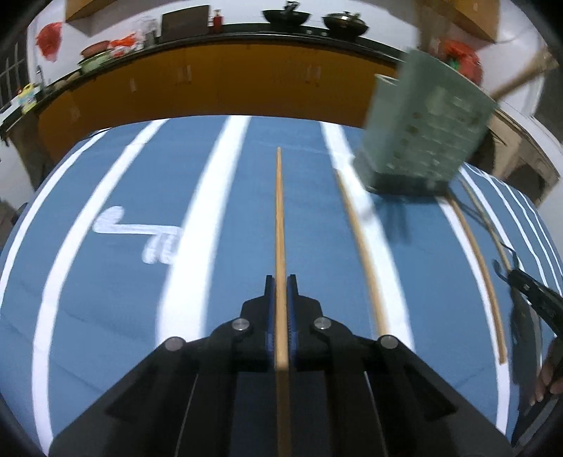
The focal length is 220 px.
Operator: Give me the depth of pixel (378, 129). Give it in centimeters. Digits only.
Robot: 16.9
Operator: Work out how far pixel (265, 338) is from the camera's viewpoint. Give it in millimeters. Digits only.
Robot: 73
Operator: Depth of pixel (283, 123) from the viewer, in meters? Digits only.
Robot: 0.276
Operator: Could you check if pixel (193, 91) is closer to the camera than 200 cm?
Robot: Yes.
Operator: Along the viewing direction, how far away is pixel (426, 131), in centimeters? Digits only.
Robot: 14.4
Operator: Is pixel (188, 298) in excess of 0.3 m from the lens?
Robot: No.
